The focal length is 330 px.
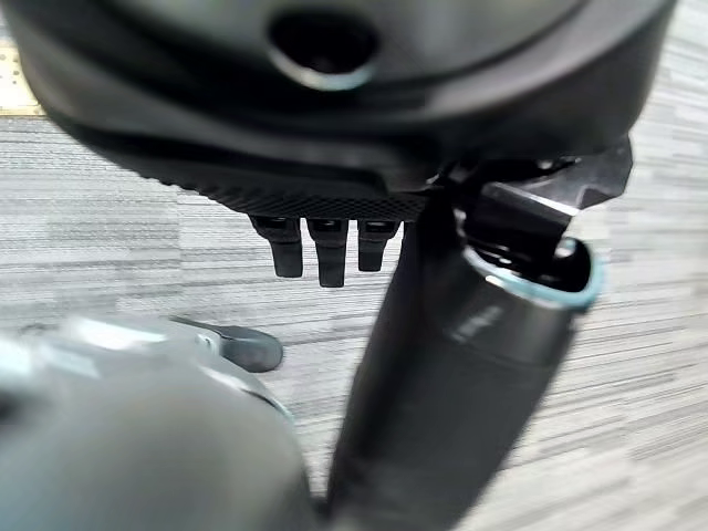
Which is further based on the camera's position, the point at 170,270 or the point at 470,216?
the point at 170,270

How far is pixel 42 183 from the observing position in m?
0.493

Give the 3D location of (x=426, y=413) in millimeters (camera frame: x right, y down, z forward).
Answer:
(12, 29, 73)

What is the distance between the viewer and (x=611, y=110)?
4.8 centimetres

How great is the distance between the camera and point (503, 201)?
61 millimetres

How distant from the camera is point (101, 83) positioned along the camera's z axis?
47 millimetres

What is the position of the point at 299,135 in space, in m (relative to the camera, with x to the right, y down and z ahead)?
(-0.012, -0.023, 0.055)

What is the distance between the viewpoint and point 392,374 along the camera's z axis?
0.243 feet

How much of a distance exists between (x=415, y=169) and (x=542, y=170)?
0.91 inches

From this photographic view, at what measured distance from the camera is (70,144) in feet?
1.635

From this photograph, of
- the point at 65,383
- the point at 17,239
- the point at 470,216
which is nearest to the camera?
the point at 470,216

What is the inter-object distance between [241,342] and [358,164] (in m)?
0.513

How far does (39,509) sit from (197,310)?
47.0cm

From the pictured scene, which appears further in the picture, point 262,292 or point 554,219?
point 262,292

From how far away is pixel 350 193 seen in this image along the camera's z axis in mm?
69

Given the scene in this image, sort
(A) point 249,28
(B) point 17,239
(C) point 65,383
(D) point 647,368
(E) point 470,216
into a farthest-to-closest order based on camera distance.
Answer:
1. (D) point 647,368
2. (B) point 17,239
3. (C) point 65,383
4. (E) point 470,216
5. (A) point 249,28

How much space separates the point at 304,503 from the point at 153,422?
8.0 cm

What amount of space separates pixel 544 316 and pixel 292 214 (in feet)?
0.210

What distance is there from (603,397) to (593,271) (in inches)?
36.48

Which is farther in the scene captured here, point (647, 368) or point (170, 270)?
point (647, 368)

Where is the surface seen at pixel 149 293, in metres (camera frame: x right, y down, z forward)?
(-0.346, 0.024, 0.529)

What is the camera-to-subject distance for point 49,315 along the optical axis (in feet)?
1.645

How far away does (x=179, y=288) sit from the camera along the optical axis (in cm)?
53.7
